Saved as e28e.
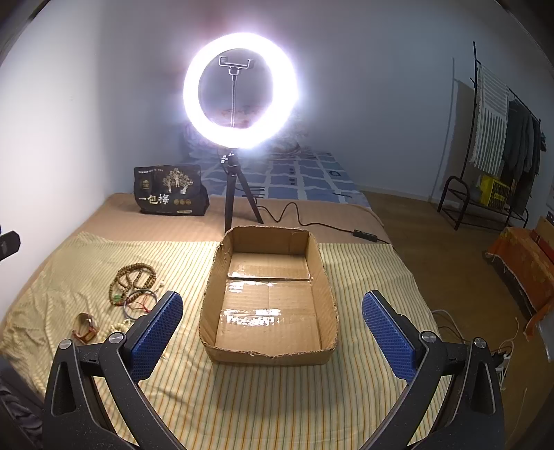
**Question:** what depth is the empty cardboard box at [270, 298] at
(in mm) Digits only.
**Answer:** 349

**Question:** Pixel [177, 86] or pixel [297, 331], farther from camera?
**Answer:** pixel [177, 86]

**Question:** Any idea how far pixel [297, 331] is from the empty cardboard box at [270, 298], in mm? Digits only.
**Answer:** 78

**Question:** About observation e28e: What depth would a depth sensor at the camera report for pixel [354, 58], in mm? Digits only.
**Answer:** 1172

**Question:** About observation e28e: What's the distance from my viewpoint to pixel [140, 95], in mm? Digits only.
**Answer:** 683

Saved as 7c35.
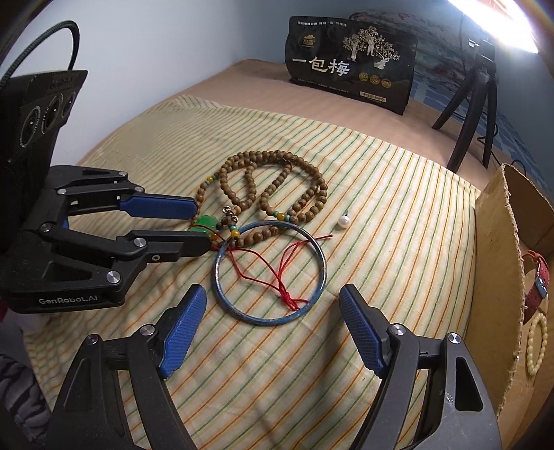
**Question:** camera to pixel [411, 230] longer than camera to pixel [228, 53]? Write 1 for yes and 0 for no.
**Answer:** 0

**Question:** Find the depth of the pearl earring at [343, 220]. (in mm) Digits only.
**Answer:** 145

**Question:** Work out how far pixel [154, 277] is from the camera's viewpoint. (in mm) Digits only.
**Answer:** 137

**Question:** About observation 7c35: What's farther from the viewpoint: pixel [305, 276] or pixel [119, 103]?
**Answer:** pixel [119, 103]

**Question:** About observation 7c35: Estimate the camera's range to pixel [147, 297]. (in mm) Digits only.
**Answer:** 128

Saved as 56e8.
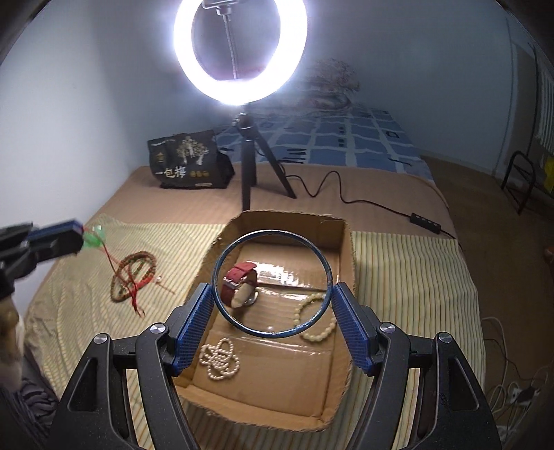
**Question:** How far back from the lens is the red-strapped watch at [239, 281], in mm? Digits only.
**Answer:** 234

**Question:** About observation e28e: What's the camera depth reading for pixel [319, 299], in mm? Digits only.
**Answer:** 323

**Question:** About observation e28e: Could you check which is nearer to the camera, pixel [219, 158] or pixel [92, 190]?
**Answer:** pixel [92, 190]

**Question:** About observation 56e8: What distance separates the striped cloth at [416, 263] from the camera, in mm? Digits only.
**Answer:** 275

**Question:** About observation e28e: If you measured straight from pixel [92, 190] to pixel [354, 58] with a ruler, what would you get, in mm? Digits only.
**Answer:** 1874

